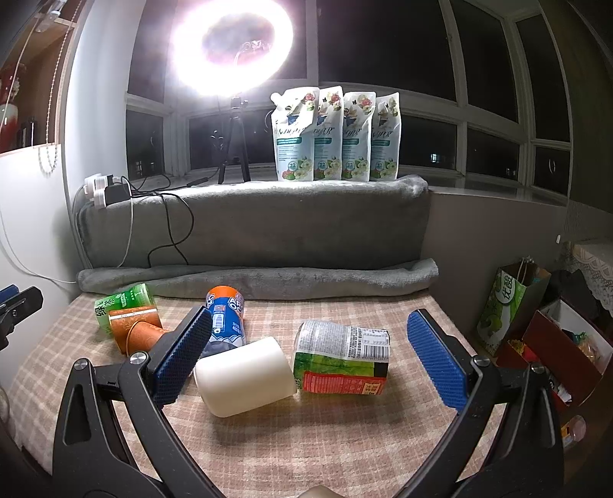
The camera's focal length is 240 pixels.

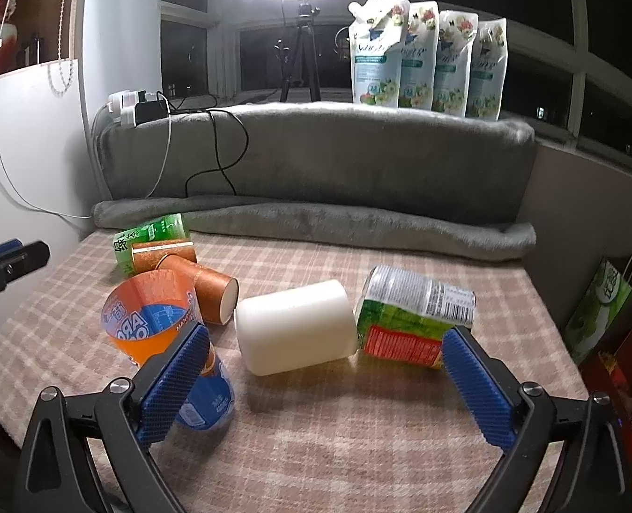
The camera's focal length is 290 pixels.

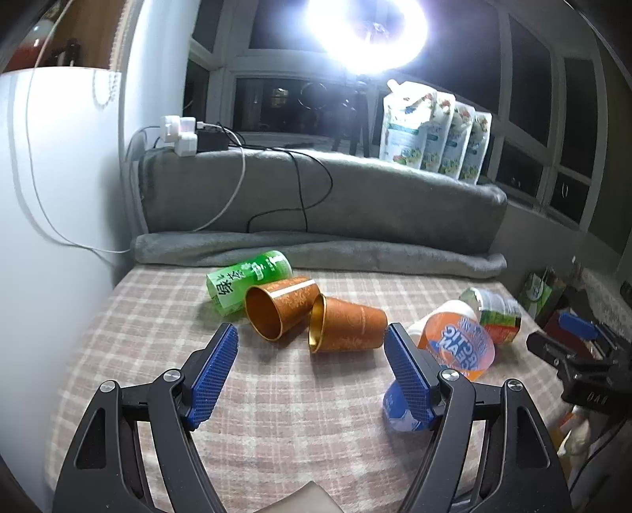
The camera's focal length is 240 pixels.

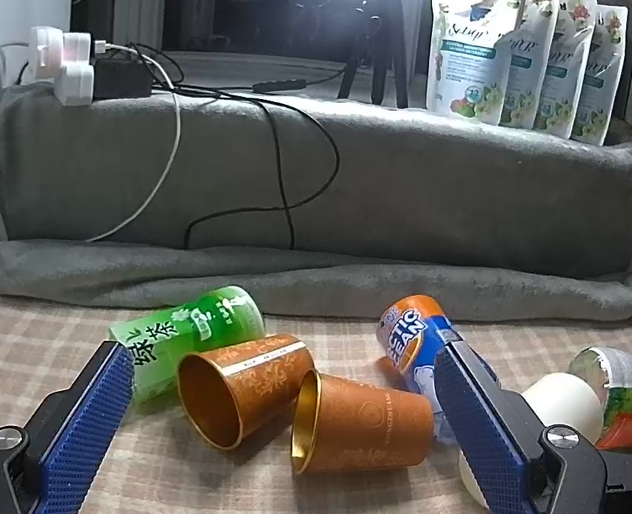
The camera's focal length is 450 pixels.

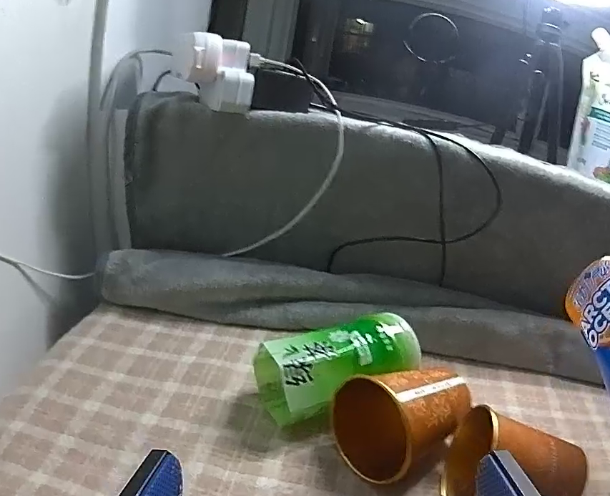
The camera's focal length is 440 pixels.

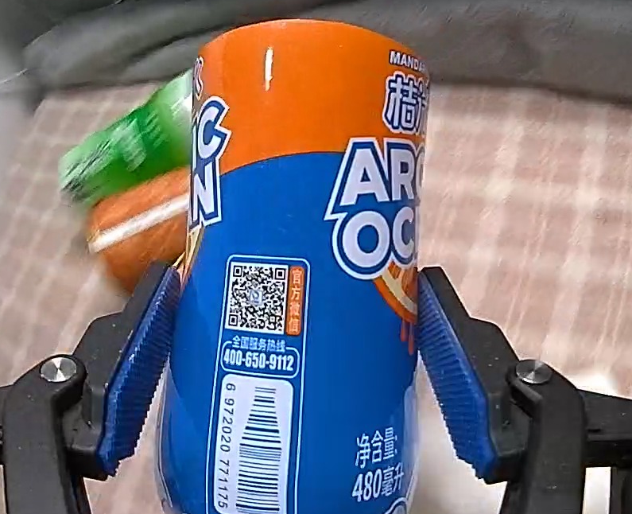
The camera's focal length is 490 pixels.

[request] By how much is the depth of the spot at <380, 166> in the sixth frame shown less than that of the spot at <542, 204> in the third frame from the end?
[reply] 36.9 centimetres
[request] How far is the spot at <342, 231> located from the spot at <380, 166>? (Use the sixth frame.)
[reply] Around 1.5 centimetres
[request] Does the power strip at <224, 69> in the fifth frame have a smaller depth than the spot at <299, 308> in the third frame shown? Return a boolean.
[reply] False
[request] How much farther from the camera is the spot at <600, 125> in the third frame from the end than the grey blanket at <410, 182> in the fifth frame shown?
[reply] 15.2 centimetres
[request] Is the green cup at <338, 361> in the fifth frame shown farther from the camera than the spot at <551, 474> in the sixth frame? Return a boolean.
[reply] True
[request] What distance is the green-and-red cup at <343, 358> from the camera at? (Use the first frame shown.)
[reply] Around 20.3 centimetres
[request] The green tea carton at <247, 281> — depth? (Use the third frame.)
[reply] Around 30.7 centimetres
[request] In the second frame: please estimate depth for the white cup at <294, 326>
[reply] Around 21.9 centimetres
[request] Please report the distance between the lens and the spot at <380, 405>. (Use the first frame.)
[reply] Around 20.7 centimetres
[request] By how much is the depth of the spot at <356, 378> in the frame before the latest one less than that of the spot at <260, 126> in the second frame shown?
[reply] 13.3 centimetres
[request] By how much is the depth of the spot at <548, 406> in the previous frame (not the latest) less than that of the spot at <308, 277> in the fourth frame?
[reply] 9.2 centimetres
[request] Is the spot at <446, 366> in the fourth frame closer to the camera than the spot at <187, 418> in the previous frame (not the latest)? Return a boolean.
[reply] True
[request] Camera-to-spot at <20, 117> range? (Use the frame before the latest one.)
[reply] Around 31.8 centimetres
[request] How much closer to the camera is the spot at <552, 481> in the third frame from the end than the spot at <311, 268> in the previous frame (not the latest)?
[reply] 37.5 centimetres
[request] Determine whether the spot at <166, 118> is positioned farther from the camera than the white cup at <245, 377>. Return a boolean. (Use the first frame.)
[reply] True
